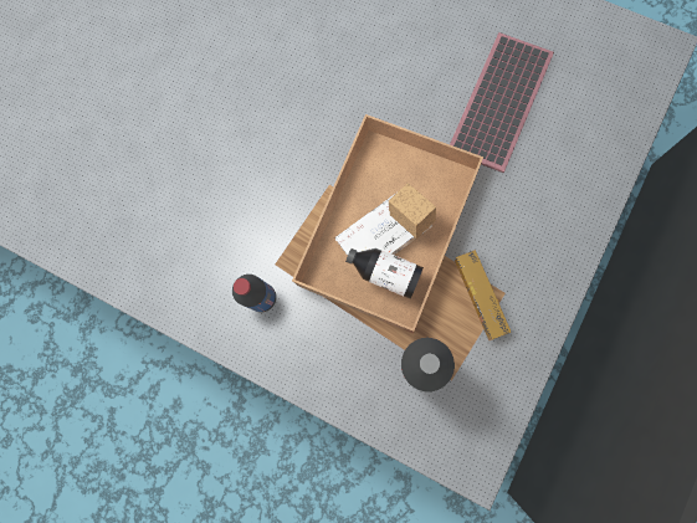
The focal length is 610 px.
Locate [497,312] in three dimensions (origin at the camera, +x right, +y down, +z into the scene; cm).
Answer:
(29.7, 10.0, 120.6)

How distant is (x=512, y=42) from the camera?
1330 millimetres

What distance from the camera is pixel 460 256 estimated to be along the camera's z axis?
123.2 centimetres

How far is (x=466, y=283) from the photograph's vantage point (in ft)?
4.043

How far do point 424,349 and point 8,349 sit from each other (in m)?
1.609

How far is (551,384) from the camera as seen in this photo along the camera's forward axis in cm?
184.6

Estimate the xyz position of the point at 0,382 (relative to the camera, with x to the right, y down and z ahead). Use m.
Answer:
(-1.110, 0.384, 2.000)

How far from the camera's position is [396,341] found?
1.252m

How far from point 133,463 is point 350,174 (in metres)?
1.203

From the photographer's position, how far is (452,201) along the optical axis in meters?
1.291

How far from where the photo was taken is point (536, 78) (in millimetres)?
1310

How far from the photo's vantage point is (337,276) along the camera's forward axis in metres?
1.284

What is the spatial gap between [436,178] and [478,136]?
128 millimetres

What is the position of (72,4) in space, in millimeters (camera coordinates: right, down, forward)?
(-659, -617, 1464)

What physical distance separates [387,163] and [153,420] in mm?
1162

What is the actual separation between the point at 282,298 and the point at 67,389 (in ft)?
3.506

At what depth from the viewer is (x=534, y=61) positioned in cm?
131.7

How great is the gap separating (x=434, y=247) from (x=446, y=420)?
349 mm
